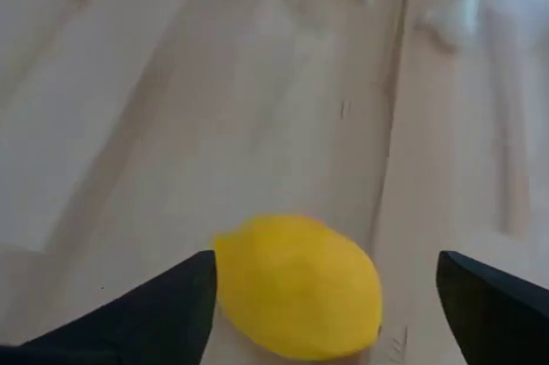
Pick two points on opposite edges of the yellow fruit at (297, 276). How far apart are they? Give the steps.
Physical size ≈ 5.1 cm
Edge pixels: (293, 216), (304, 358)
Apparent size = √((304 - 293)² + (358 - 216)²) = 142 px
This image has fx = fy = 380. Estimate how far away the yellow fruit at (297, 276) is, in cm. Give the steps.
Depth = focal length × physical size / apparent size = 380 × 5.1 / 142 = 13.6 cm
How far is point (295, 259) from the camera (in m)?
0.129
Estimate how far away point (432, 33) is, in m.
0.270
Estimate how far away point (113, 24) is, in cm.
20.9
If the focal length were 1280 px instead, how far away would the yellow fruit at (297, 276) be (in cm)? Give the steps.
Depth = focal length × physical size / apparent size = 1280 × 5.1 / 142 = 46.0 cm
